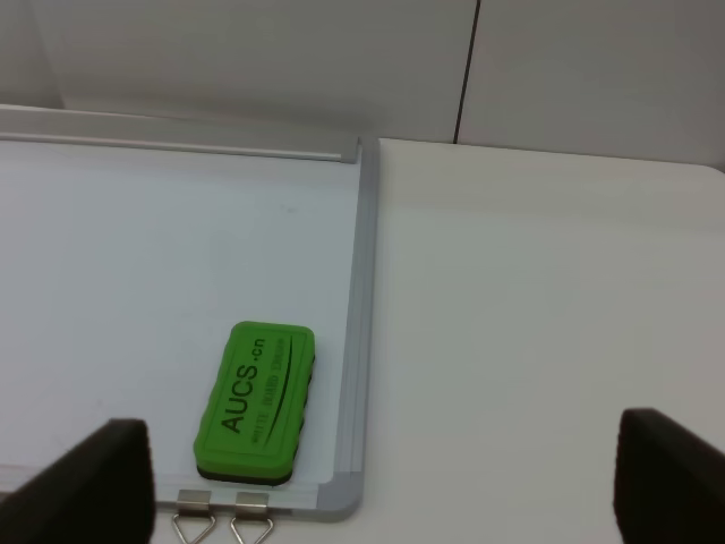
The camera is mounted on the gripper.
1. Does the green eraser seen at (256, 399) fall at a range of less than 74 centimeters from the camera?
yes
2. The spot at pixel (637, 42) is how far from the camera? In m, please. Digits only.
0.62
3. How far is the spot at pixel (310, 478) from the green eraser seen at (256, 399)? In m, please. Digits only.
0.06
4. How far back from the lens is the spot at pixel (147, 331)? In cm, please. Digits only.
49
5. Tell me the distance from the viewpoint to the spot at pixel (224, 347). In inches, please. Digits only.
18
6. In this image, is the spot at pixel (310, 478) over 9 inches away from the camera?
yes
